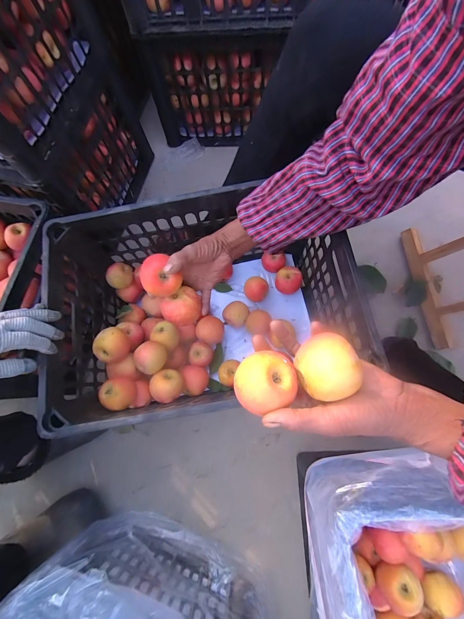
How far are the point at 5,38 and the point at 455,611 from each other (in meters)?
1.11

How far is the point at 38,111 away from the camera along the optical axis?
0.45 metres

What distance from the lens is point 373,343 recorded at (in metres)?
0.36

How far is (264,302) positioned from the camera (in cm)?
64.3

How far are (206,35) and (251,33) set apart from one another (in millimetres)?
88

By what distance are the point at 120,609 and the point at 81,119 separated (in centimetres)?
78.9

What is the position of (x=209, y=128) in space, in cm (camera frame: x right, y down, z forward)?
(-6.1, -49.3, 72.8)

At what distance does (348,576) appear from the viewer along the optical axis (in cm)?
29.6

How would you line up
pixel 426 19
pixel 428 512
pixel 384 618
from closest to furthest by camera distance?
pixel 426 19, pixel 428 512, pixel 384 618

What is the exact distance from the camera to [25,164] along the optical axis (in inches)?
16.89

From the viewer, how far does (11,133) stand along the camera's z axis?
40.0cm

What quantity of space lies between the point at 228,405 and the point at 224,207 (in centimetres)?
32.9

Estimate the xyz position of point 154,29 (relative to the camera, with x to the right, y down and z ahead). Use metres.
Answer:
(-0.150, -0.544, 0.520)

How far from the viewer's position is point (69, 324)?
0.57 metres

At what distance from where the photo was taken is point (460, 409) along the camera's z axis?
225mm

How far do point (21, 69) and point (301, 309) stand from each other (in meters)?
0.64

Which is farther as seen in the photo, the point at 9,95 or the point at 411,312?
the point at 411,312

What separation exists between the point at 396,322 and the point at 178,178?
2.263ft

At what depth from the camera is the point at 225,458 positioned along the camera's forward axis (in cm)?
58.7

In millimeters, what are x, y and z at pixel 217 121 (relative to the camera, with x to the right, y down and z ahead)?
(-38, -497, 709)

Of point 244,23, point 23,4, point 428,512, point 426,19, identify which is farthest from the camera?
point 244,23

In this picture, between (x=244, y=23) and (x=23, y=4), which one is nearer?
(x=23, y=4)

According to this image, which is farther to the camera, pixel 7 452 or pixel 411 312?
pixel 411 312
